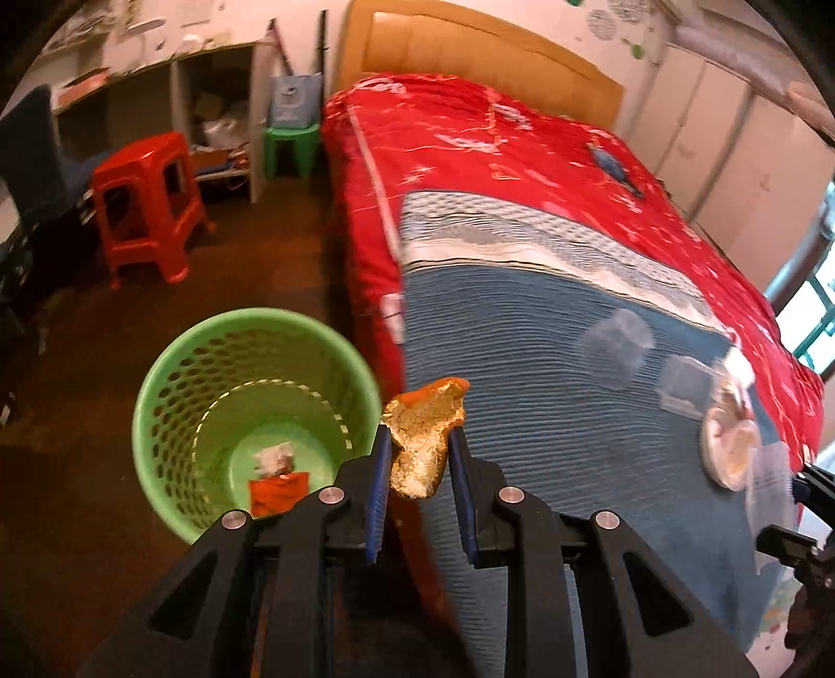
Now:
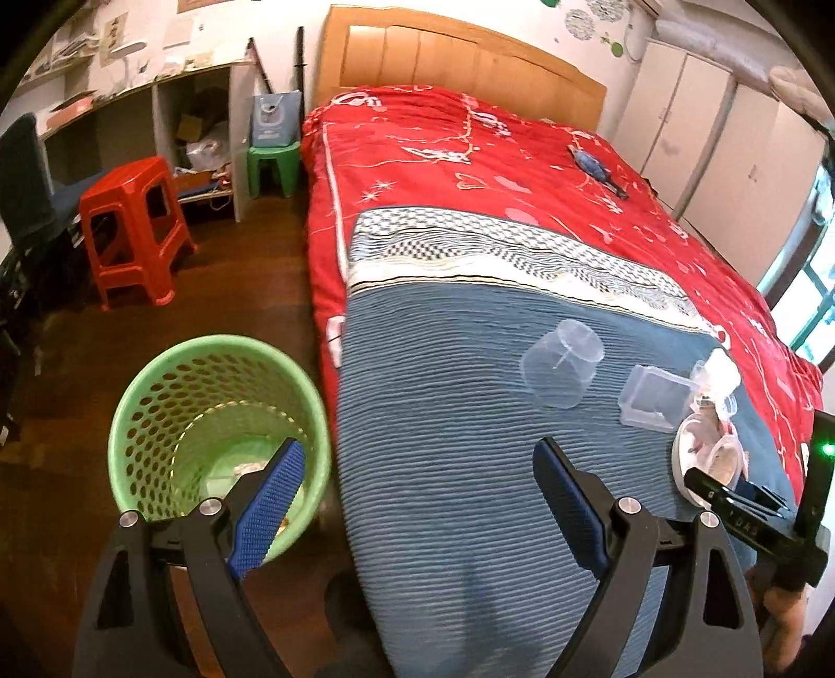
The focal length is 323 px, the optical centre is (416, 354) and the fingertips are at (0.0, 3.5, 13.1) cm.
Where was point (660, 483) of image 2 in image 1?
[693, 463]
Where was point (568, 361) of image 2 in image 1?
[624, 346]
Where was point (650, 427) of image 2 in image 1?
[682, 413]
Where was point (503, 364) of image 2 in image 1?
[563, 346]
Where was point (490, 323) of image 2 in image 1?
[547, 307]
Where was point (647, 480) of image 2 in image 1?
[683, 459]
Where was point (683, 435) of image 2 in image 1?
[709, 422]
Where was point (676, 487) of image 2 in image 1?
[704, 468]
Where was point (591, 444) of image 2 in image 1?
[640, 423]
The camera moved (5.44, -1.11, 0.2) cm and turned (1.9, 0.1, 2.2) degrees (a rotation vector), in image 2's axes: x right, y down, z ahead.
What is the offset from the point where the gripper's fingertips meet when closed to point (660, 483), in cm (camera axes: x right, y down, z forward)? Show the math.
Same point in image 1: (693, 463)
Lens distortion: too large to triangulate
Estimated depth ≈ 20.1 cm
Right of the camera ≈ 21.0 cm
Down from the camera ≈ 11.0 cm
Offset = (right, down, depth) − fingertips = (21.0, 11.0, 20.1) − (0.0, 3.5, 13.1) = (21.0, 7.5, 7.0) cm
Would the fingertips close on that exact spot? no
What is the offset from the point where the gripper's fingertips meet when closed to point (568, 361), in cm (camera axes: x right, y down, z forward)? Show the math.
Same point in image 1: (624, 346)
Lens distortion: too large to triangulate
Estimated depth ≈ 21.6 cm
Right of the camera ≈ 11.1 cm
Down from the camera ≈ 0.5 cm
Offset = (right, down, depth) − fingertips = (11.1, 0.5, 21.6) − (0.0, 3.5, 13.1) = (11.1, -3.0, 8.5) cm
Would the fingertips close on that exact spot? no
